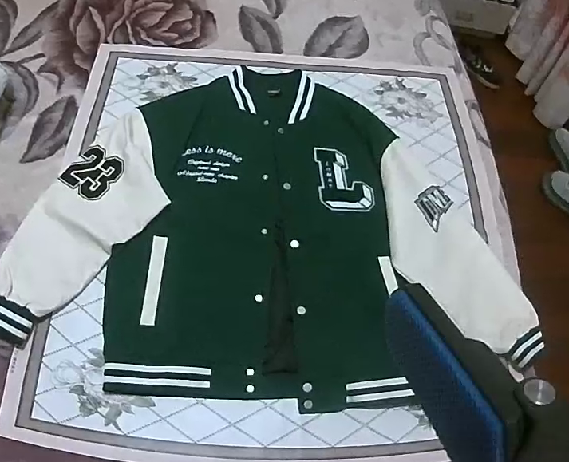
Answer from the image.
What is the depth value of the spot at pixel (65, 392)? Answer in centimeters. Approx. 67.6 centimeters.
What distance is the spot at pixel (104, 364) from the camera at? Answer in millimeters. Approx. 706 millimeters.
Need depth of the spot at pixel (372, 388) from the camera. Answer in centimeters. Approx. 75.8 centimeters.
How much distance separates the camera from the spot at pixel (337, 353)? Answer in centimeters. Approx. 77.7 centimeters.
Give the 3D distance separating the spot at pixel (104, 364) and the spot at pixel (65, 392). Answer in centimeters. Approx. 7.7 centimeters.
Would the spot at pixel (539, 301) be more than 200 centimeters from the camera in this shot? No.
